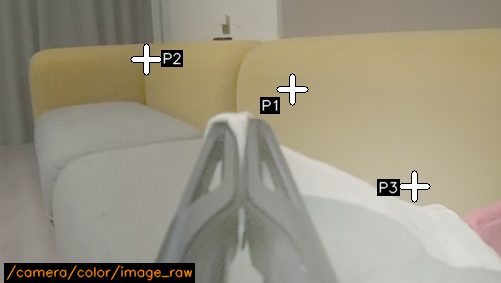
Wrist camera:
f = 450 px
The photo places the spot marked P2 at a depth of 251.2 cm.
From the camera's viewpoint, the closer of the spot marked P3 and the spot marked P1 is the spot marked P3.
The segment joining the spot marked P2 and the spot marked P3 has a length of 196.4 cm.
